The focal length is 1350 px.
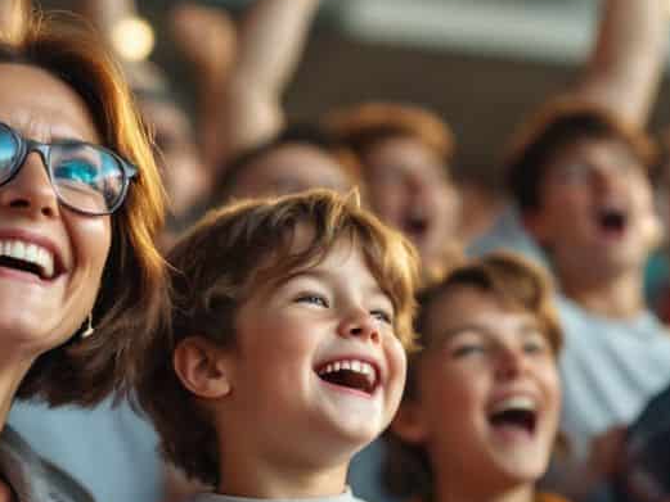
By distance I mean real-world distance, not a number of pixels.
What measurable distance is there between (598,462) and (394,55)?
6.92 metres

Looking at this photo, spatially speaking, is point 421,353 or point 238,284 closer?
point 238,284

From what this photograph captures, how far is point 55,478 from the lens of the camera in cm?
175

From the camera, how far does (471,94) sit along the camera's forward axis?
1026cm

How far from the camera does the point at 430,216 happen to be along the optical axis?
338 centimetres

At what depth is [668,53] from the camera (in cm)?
946

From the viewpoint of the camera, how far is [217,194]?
2926 mm

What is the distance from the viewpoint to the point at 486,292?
2.21 m

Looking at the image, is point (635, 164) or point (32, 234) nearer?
point (32, 234)

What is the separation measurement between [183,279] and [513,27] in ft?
24.7

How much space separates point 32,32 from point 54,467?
566 millimetres

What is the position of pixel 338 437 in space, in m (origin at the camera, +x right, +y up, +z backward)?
(0.00, -0.23, -1.66)

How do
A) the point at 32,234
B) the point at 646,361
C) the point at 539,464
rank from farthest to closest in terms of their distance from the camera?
1. the point at 646,361
2. the point at 539,464
3. the point at 32,234

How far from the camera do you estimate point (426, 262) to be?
308 cm

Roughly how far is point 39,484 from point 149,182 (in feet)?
1.34

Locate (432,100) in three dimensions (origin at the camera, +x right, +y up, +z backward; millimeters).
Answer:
(759, 1168, -10458)

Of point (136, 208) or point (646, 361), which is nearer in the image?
point (136, 208)

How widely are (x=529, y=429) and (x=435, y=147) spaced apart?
1515 millimetres

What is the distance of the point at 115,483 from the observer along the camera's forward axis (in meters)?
2.20

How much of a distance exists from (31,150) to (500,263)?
98 centimetres

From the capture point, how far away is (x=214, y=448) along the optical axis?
186 cm

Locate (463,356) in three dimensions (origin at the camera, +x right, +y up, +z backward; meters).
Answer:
(0.21, -0.17, -2.16)

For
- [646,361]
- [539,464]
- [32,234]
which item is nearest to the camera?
[32,234]
